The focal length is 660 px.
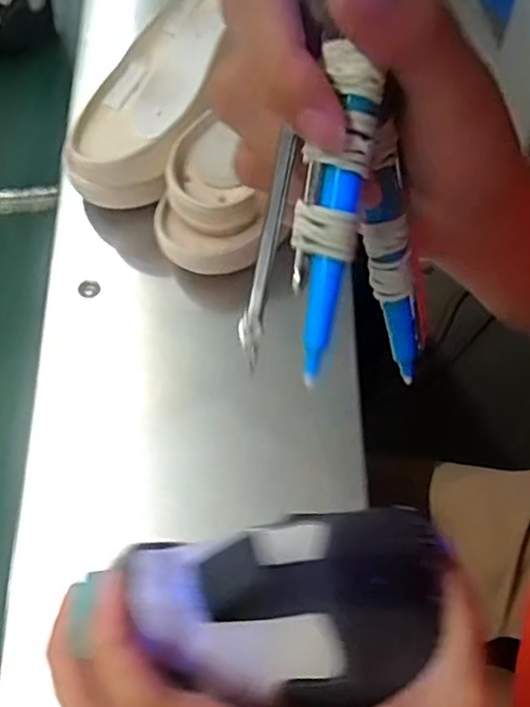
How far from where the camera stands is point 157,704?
15.9 cm

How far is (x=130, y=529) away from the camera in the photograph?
0.442m

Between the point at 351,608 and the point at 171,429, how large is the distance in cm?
31.2

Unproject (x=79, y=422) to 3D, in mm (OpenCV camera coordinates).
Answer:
(-131, 54, 478)

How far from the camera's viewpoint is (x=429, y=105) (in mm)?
182

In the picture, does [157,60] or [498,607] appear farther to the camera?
[157,60]

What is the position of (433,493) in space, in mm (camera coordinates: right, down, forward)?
(141, 119, 529)

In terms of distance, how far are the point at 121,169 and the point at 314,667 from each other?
0.420 meters

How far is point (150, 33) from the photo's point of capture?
60.0 cm

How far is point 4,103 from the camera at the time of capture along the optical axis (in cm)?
71.8

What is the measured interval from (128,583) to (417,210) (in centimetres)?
15.0

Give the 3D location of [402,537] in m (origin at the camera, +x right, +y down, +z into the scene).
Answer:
(0.043, 0.058, 0.197)

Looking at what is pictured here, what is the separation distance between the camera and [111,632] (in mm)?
161

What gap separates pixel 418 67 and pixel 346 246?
0.146ft

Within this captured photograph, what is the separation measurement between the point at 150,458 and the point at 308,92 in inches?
13.31

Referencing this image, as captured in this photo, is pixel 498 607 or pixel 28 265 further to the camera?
pixel 28 265

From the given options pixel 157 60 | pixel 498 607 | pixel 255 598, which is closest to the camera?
pixel 255 598

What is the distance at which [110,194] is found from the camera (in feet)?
1.768

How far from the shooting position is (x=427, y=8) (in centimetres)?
16.3

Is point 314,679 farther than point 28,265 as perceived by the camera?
No

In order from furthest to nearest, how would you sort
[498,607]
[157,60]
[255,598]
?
[157,60]
[498,607]
[255,598]

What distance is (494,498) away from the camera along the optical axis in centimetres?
52.0

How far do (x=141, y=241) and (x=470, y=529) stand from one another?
358 millimetres
